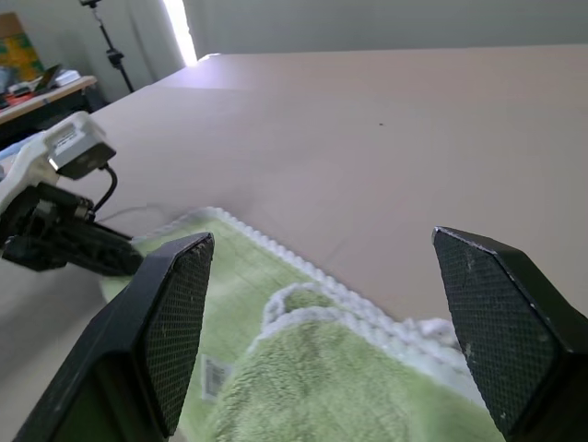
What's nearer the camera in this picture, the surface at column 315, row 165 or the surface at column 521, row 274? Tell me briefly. Looks like the surface at column 521, row 274.
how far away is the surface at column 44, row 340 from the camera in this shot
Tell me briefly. Approximately 251 millimetres.
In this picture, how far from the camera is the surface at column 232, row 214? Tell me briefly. Its depth is about 311 millimetres.
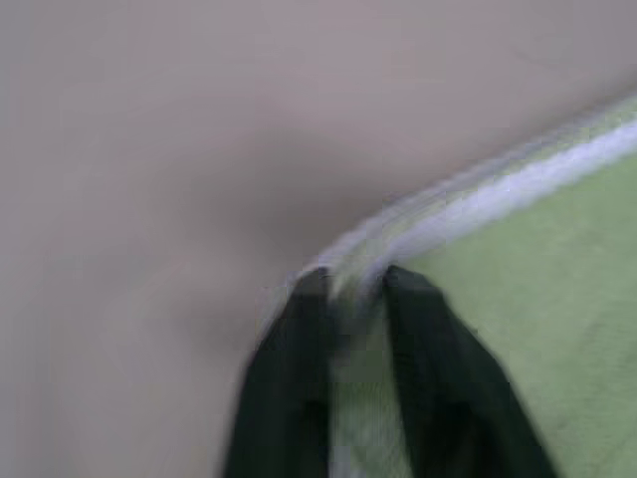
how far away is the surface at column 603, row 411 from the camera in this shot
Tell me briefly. Approximately 107 millimetres.
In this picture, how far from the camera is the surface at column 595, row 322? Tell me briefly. Its depth is about 114 millimetres.
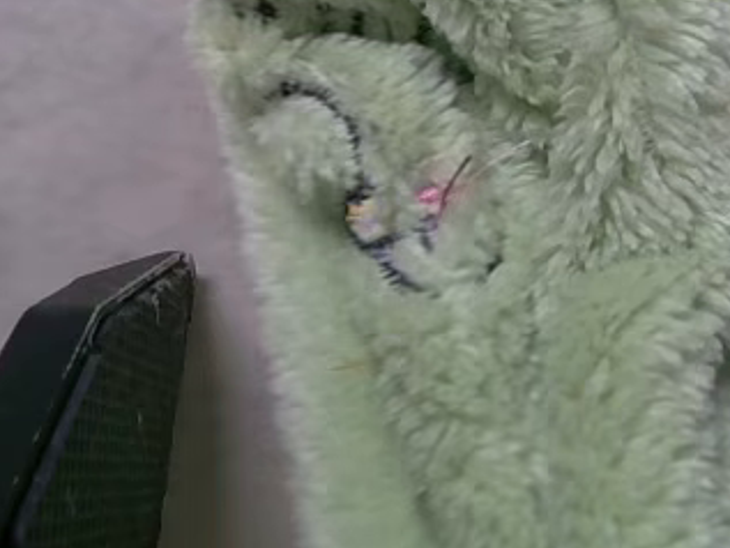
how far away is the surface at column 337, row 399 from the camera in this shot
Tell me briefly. Approximately 91 millimetres.
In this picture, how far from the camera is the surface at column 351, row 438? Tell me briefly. Its depth is about 89 millimetres.
